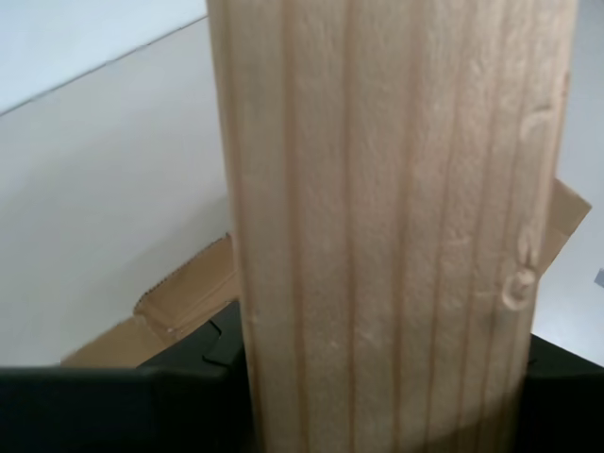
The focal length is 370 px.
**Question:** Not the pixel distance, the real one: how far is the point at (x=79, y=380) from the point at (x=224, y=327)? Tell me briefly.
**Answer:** The distance separating the point at (x=79, y=380) and the point at (x=224, y=327) is roughly 0.038 m.

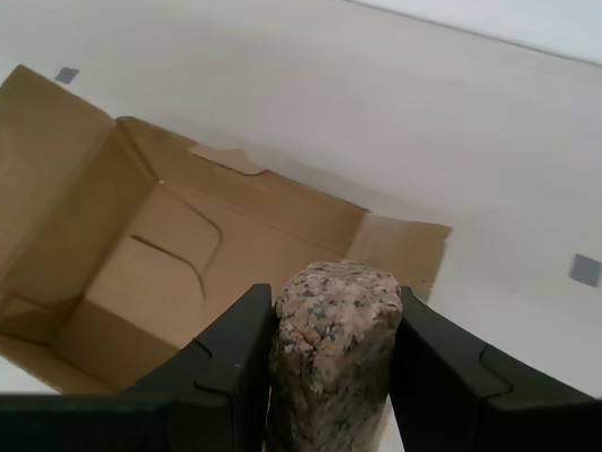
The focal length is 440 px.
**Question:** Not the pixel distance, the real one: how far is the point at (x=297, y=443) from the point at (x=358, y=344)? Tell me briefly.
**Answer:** The distance separating the point at (x=297, y=443) and the point at (x=358, y=344) is roughly 0.024 m.

